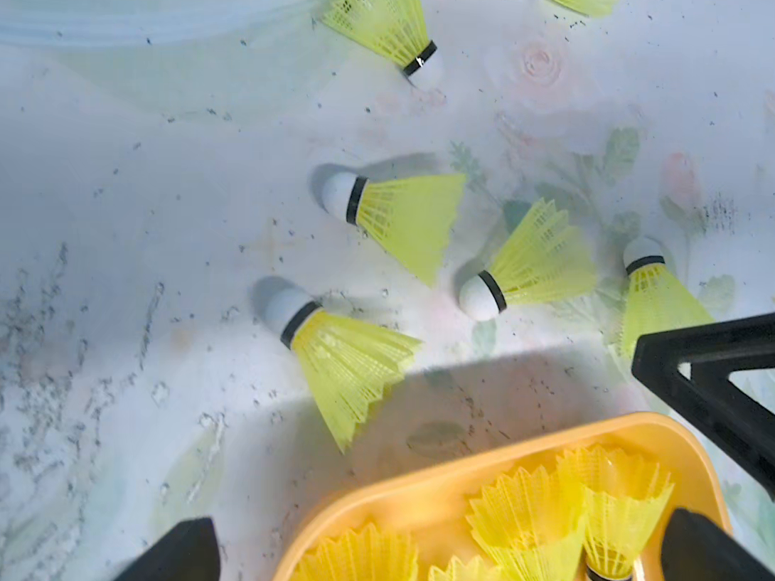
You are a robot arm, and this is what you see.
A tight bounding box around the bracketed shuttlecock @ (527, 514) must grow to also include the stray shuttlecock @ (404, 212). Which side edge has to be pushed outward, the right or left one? Left
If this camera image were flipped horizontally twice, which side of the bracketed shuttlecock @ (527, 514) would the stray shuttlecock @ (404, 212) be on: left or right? Left
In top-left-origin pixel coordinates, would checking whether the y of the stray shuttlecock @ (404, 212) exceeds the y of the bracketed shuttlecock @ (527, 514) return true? No
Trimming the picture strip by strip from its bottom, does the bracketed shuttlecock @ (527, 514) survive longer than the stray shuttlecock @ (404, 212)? No
